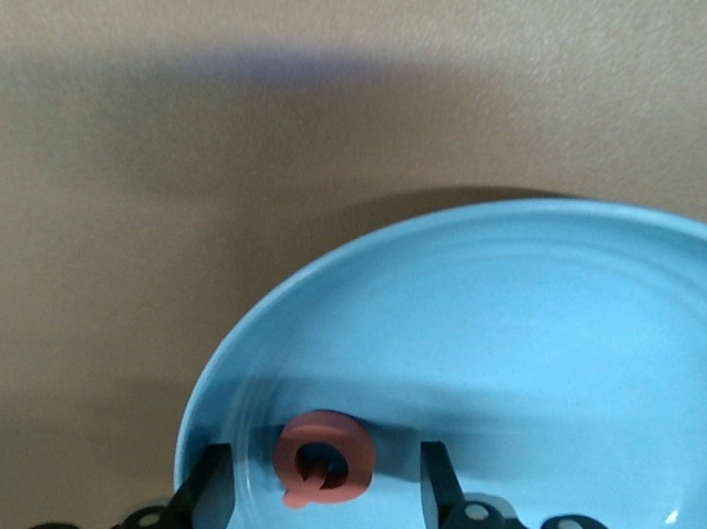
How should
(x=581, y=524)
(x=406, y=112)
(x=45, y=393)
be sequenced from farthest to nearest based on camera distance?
(x=45, y=393)
(x=406, y=112)
(x=581, y=524)

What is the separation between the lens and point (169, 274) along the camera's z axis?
0.150 metres

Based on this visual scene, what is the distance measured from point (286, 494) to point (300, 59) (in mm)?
131

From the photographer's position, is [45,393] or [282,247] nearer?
[282,247]

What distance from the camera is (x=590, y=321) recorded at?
135 mm

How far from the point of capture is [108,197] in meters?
0.144

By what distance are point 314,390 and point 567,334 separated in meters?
0.076

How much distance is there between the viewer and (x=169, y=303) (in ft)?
0.503

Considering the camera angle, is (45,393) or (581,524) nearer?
(581,524)

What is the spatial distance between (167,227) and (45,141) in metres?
0.041

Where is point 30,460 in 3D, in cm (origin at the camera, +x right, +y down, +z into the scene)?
(-12.1, 7.3, 18.3)

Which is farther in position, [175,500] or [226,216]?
[226,216]

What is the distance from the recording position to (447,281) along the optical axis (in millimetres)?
135

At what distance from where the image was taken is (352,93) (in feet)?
0.415

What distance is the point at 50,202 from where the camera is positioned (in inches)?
5.78

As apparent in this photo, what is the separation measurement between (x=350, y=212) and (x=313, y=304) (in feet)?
0.089

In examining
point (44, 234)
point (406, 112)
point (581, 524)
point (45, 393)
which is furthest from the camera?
point (45, 393)

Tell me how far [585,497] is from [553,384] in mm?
43

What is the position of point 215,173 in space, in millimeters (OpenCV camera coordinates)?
(-38, -25, 138)

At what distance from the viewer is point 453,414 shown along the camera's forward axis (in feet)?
0.494

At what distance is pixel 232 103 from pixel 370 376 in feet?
0.284

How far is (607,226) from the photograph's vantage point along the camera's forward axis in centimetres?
11.4

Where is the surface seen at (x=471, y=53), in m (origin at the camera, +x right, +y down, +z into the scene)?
(0.028, -0.051, 0.120)
